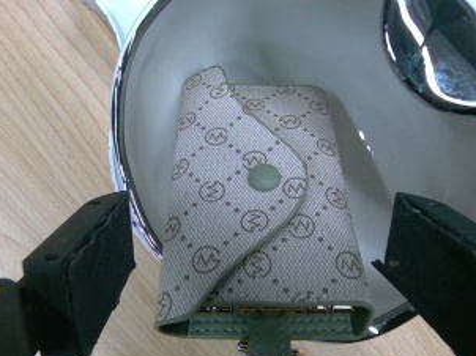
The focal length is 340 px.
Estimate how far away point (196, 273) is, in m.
0.096
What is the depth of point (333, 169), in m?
0.123
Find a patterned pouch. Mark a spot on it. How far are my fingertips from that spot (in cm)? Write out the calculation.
Where the fingertips would meet: at (256, 208), depth ~ 11.2 cm
Patterned pouch: at (264, 282), depth ~ 9.8 cm
Forward = object depth - fingertip depth = 9.8 - 11.2 = -1.4 cm
Right of the fingertips ~ 0.1 cm
Down from the fingertips ~ 2.0 cm
Straight-line distance = sqrt(forward**2 + right**2 + down**2) = sqrt((-1.4)**2 + 0.1**2 + 2.0**2) = 2.4 cm
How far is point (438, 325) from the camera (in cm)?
7.4
